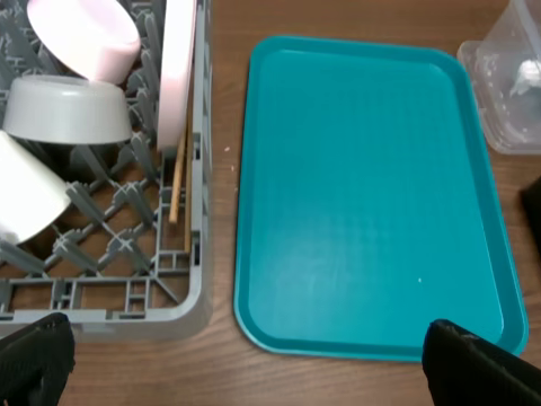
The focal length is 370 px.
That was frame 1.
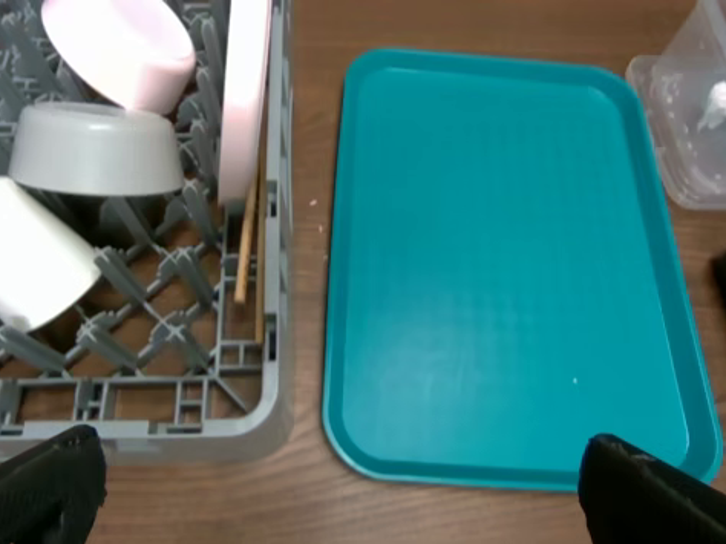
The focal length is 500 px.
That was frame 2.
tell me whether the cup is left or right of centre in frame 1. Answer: Left
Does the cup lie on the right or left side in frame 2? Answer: Left
